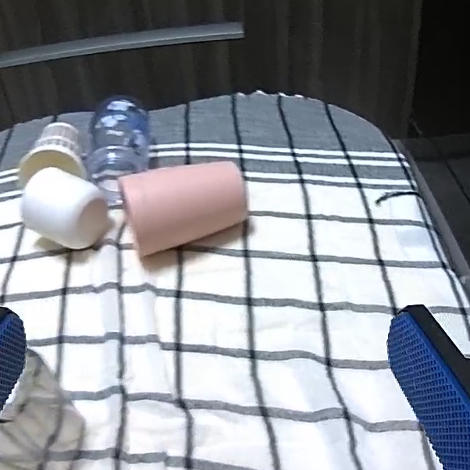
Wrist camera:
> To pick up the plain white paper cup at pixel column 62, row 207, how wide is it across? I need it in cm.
around 8.7 cm
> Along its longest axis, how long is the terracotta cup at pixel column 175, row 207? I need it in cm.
around 10.8 cm
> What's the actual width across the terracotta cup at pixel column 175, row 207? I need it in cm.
around 6.6 cm
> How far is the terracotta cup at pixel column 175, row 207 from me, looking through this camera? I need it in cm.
around 40.8 cm
